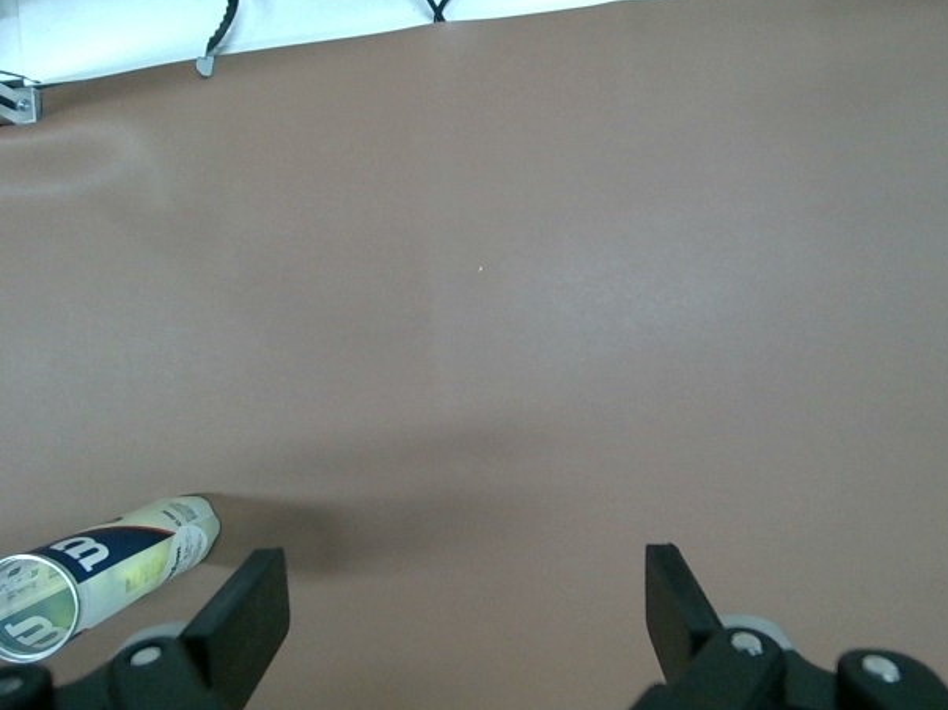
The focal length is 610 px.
The left/right gap between the gripper fingers and the can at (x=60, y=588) measures 305 mm to the left.
The forward distance from the fingertips along the gripper's pointing direction to the can is 252 mm.
